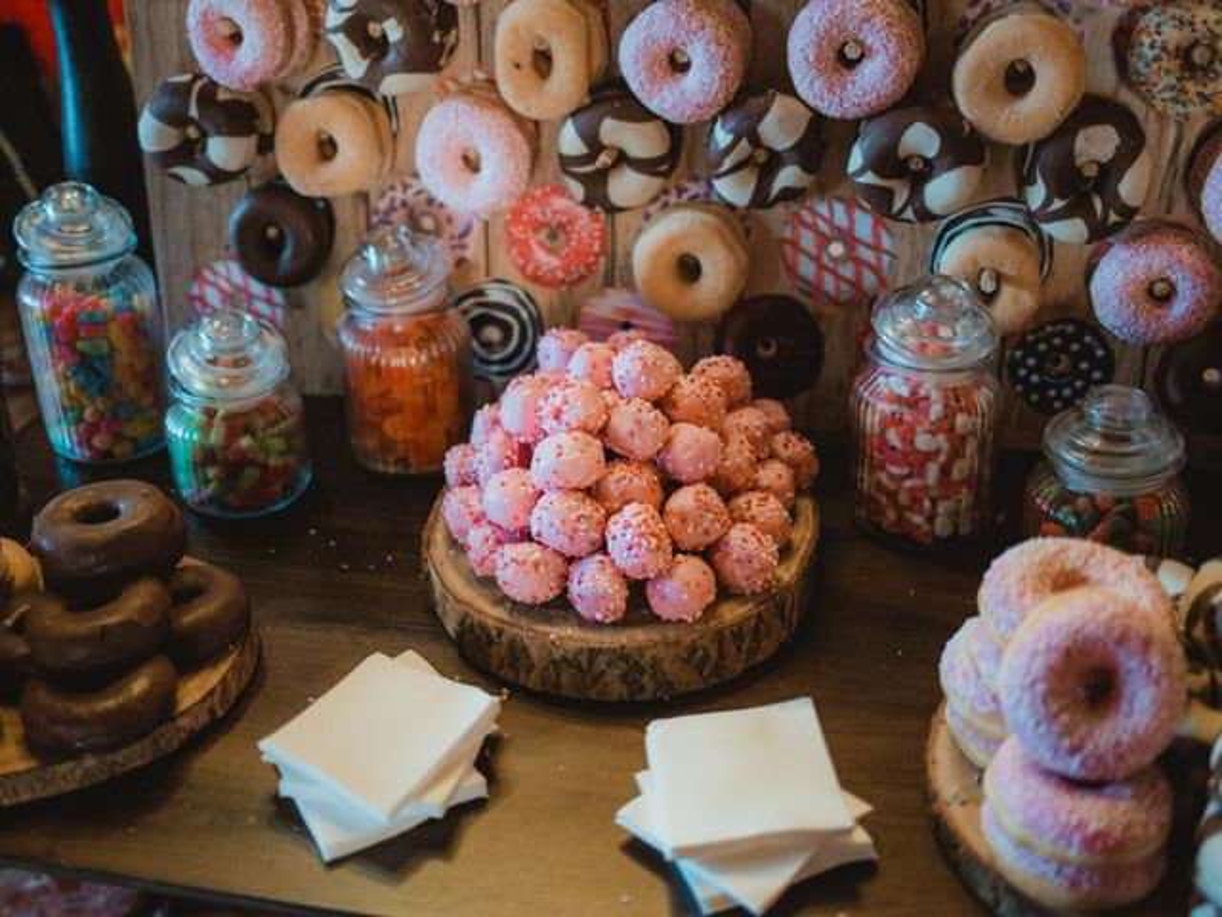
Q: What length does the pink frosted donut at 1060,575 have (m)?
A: 0.09
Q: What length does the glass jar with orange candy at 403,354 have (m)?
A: 0.17
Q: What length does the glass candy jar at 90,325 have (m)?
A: 0.20
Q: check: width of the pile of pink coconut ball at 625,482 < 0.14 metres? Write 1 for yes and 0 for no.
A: 0
